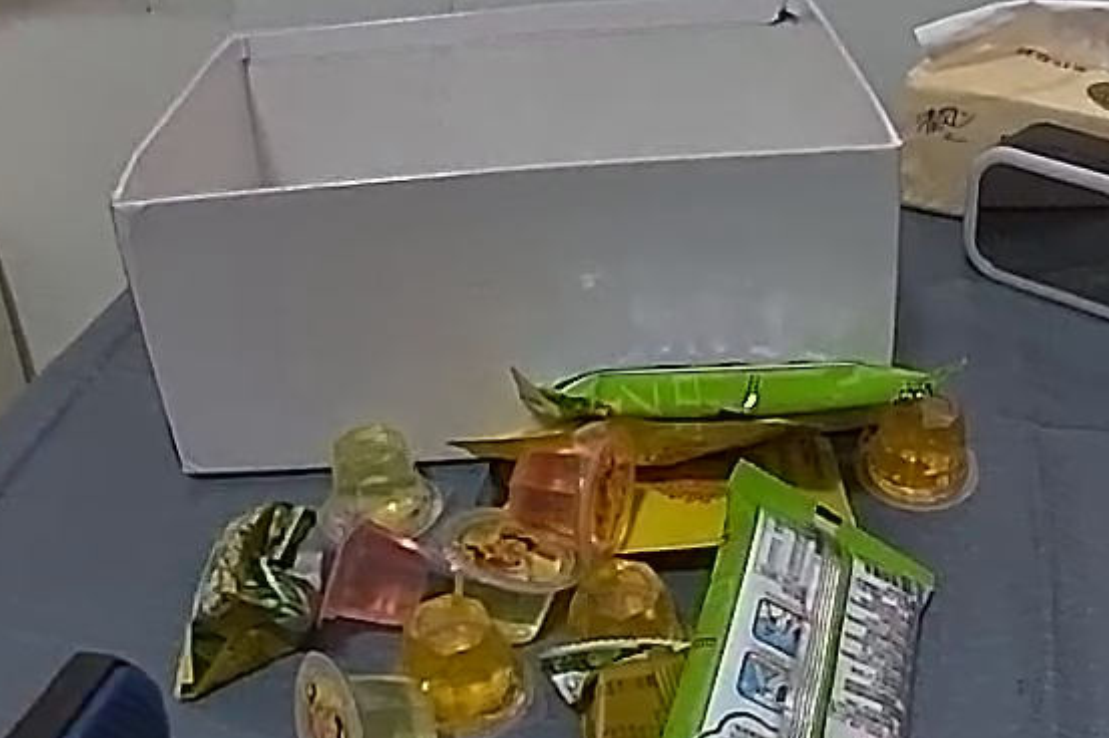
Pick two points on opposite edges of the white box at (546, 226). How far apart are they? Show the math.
True size ≈ 28.1 cm
Edge pixels: (125, 264), (898, 195)
Size in pixels = √((898 - 125)² + (264 - 195)²) = 776 px
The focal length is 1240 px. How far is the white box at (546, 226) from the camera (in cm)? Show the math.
Depth = focal length · true size / size in pixels = 1240 · 28.1 / 776 = 44.9 cm
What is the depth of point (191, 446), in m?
0.462
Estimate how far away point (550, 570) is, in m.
0.378
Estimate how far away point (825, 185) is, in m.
0.431
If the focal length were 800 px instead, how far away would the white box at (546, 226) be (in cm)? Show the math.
Depth = focal length · true size / size in pixels = 800 · 28.1 / 776 = 29.0 cm
